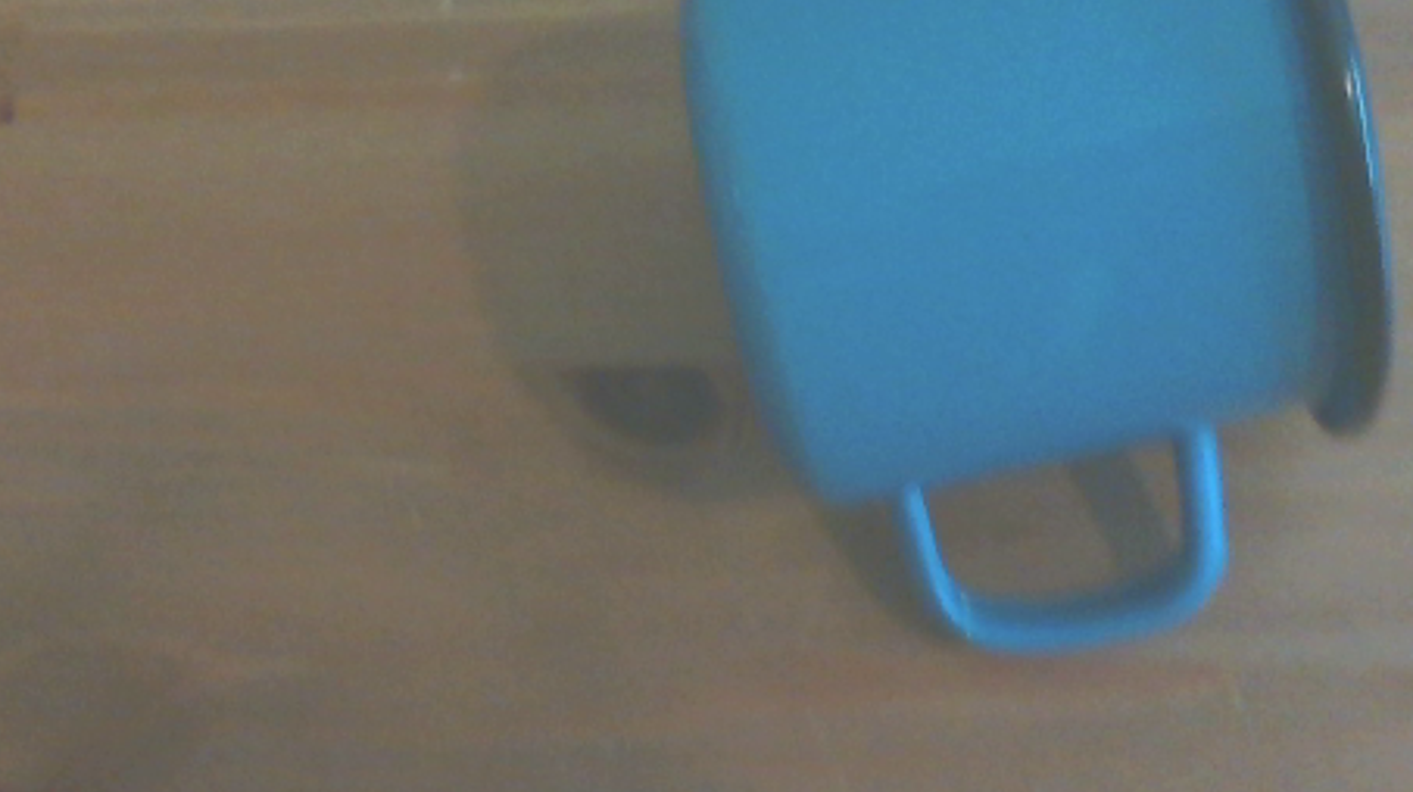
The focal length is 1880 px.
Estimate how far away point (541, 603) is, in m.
0.313
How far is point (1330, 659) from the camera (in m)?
0.289
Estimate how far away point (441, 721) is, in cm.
31.2
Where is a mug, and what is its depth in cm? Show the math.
Location: (1030, 169)
Opposite edges: (742, 344), (1375, 133)
Size in the image = sqrt((1375 - 742)^2 + (344 - 133)^2) = 667 px
Actual size: about 8.0 cm
Depth = focal length * actual size / size in the image = 1880 * 8.0 / 667 = 22.5 cm
